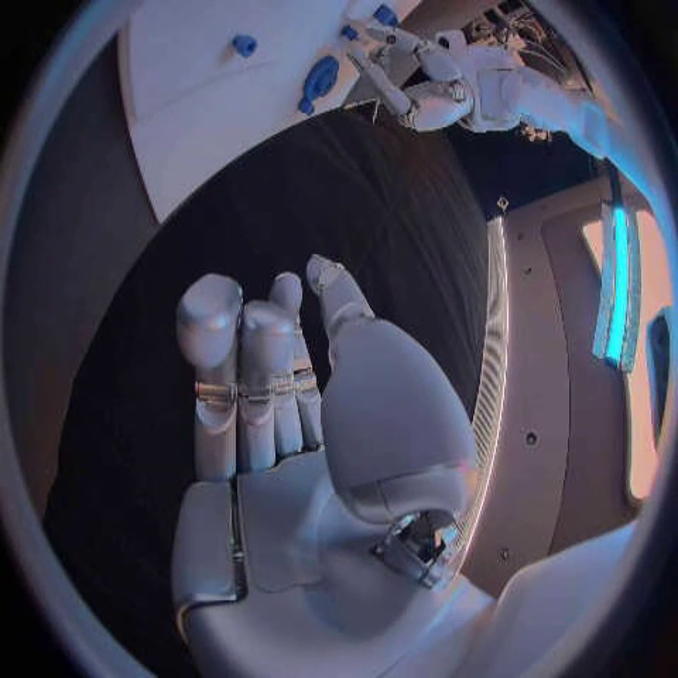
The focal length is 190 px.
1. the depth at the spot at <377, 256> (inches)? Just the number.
32.2
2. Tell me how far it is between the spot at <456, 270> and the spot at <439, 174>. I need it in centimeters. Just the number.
74.7
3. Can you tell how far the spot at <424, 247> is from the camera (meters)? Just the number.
1.045
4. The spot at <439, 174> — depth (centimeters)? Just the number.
131.8
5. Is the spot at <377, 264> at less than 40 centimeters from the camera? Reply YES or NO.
NO
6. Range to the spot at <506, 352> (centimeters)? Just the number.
146.3
